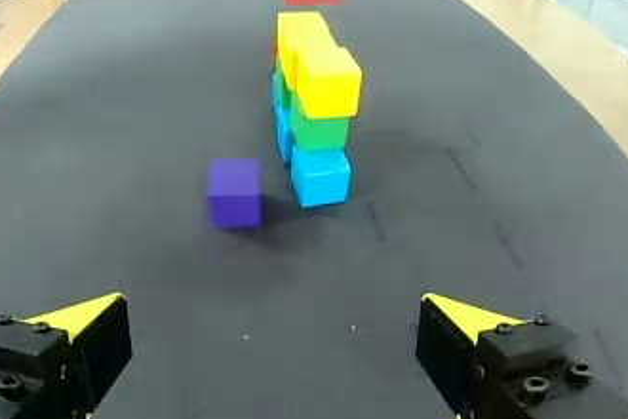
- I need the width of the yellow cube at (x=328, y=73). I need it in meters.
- Around 0.035 meters
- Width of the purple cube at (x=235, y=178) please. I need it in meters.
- Around 0.030 meters
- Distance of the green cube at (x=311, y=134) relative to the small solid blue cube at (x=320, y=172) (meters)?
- Around 0.024 meters
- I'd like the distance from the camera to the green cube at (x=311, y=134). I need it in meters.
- Around 0.240 meters
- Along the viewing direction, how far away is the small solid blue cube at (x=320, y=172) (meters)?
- Around 0.241 meters
